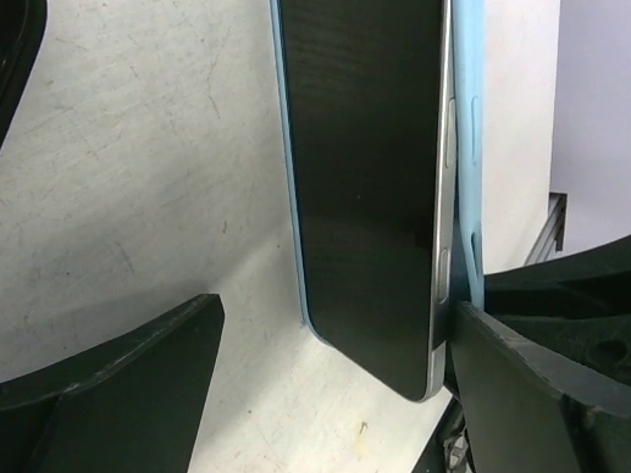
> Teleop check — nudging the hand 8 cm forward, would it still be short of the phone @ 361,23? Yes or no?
No.
